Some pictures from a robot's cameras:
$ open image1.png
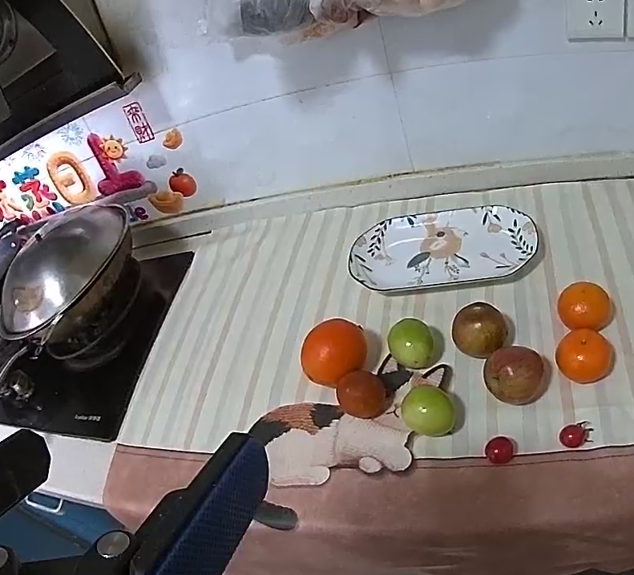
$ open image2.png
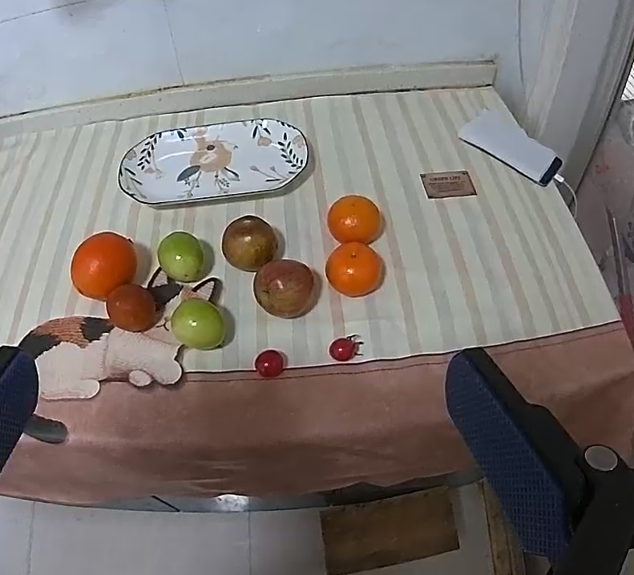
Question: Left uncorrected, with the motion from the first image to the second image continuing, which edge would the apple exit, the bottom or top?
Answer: Top

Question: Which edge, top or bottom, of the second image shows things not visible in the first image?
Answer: Bottom

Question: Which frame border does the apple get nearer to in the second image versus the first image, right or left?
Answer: Left

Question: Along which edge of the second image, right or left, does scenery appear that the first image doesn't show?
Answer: Right

